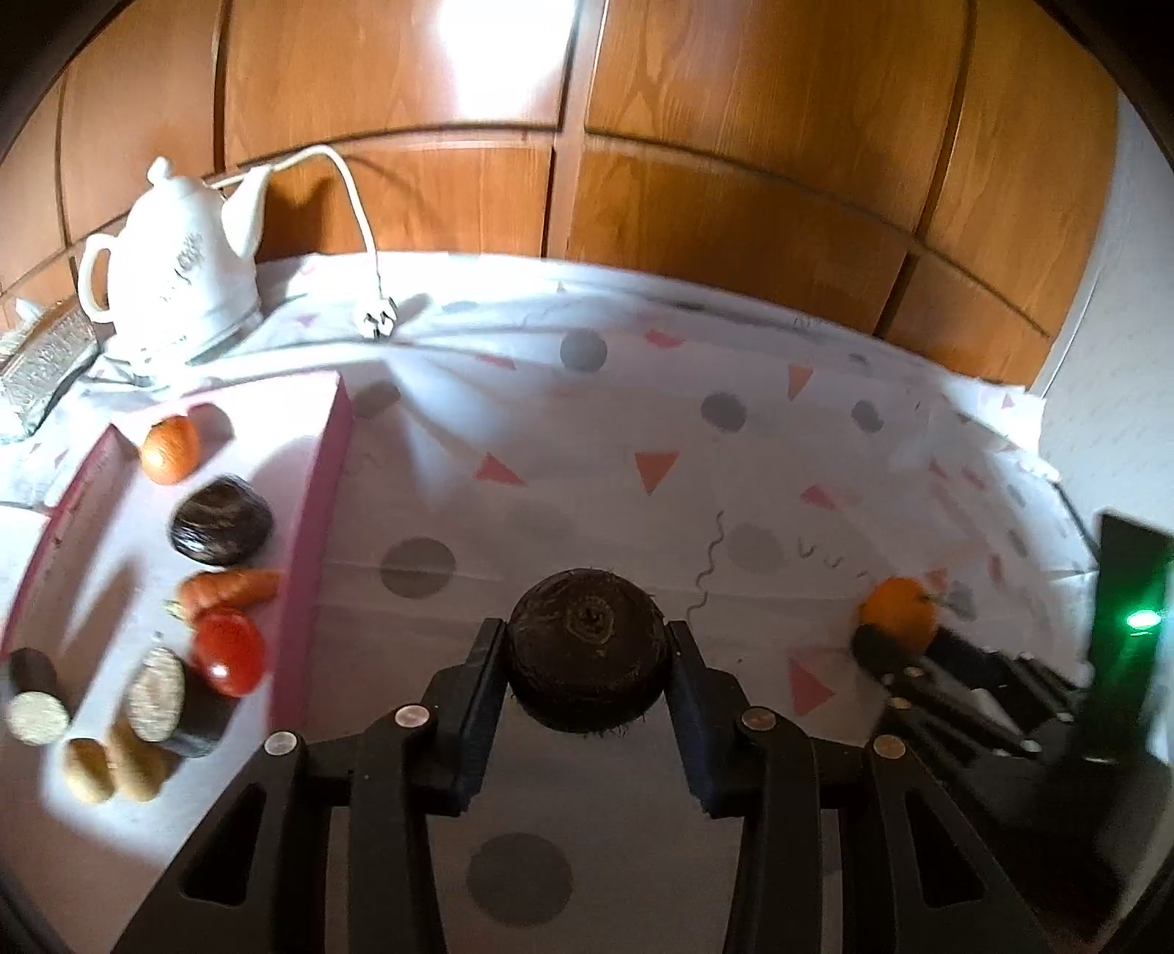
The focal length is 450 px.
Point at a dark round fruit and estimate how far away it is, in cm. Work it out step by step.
Pixel: (588, 643)
Edges: (509, 651), (668, 651)
Span in the image = 668 - 509 = 159 px
Physical span: about 3.8 cm
Distance from the camera = focal length * physical span / span in the image = 450 * 3.8 / 159 = 10.8 cm
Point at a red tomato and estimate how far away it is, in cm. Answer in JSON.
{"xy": [230, 643], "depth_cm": 10.8}
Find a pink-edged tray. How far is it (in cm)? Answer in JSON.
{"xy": [271, 435], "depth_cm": 20.4}
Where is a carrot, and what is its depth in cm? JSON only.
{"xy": [230, 588], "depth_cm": 12.8}
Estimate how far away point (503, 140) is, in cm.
29.6
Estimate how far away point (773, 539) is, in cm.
21.4
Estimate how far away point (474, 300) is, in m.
0.349
